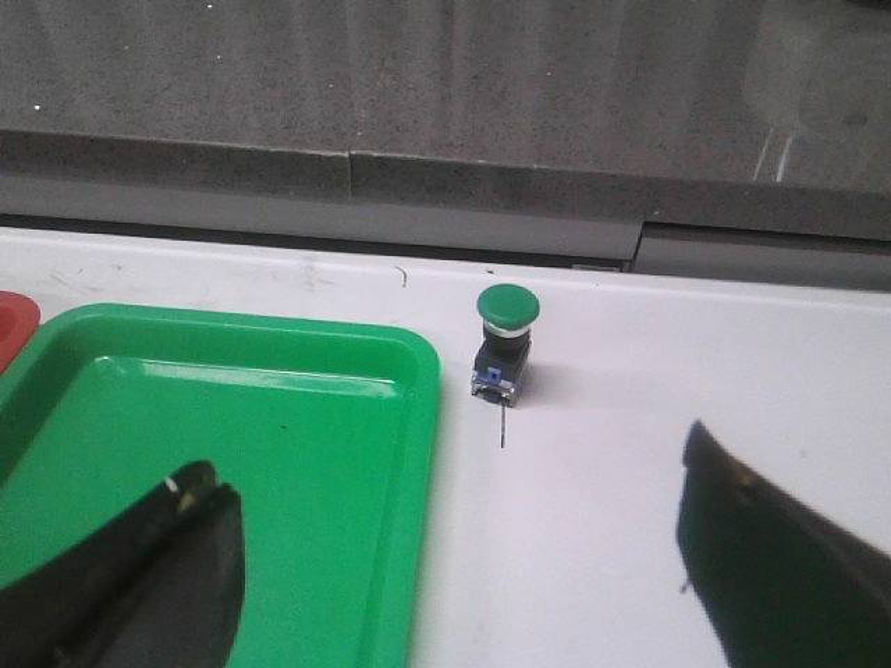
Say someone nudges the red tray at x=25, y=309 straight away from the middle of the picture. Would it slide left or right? Left
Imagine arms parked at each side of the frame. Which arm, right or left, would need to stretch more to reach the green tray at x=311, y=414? Right
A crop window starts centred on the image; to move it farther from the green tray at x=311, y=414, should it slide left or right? Right
